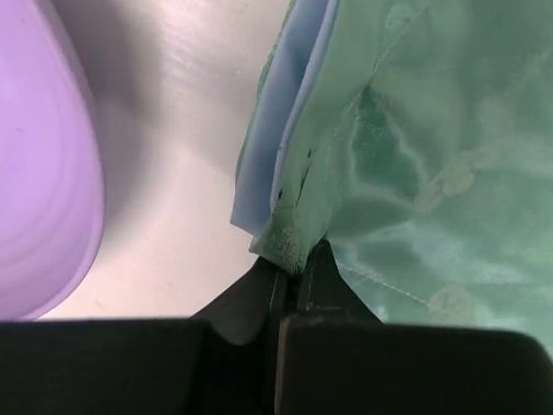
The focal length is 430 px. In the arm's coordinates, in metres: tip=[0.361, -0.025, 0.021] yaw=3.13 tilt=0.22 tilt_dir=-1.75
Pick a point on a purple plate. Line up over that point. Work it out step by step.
Purple plate: pixel (35, 197)
Going straight down, the gripper lands at: (298, 229)
Error right in the picture: about -0.087 m
Error up in the picture: about 0.018 m
Picture right, in the arm's axes = (cos(yaw), sin(yaw)) = (cos(3.13), sin(3.13)) = (-1.000, 0.012)
Picture up, in the arm's axes = (-sin(yaw), cos(yaw)) = (-0.012, -1.000)
Move = error right * picture right + error up * picture up = -0.087 * (-1.000, 0.012) + 0.018 * (-0.012, -1.000) = (0.087, -0.019) m
New position = tip + move = (0.361, -0.025) + (0.087, -0.019) = (0.448, -0.044) m
Length of the move = sqrt(0.087^2 + (-0.019)^2) = 0.089 m
Lined up already (within 0.02 m)? 0.089 >= 0.02, so no
